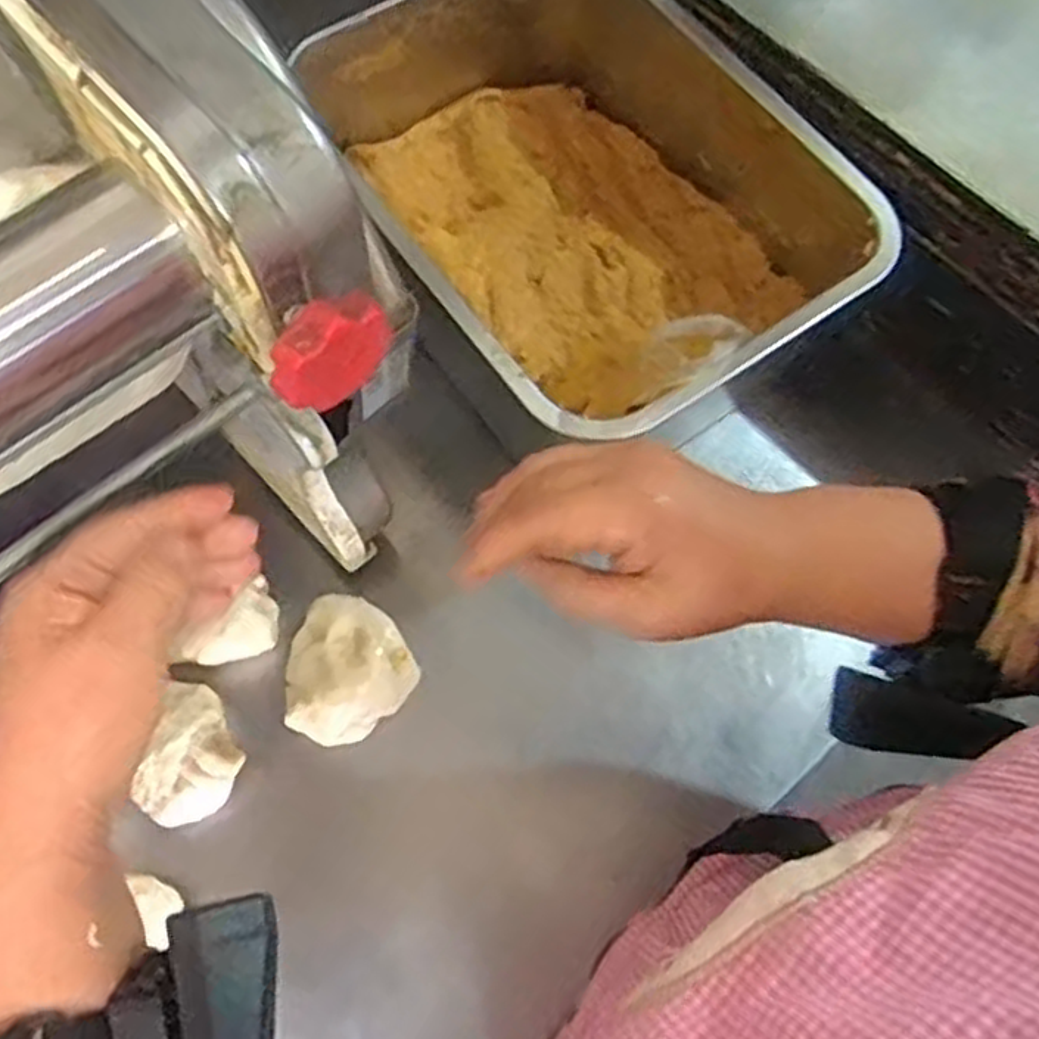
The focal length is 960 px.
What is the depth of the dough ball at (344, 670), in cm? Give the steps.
Opposite edges: (352, 595), (352, 745)
True size ≈ 9.1 cm
Apparent size = 745 − 595 = 150 px
Depth = focal length × true size ÷ apparent size = 960 × 9.1 ÷ 150 = 58.2 cm
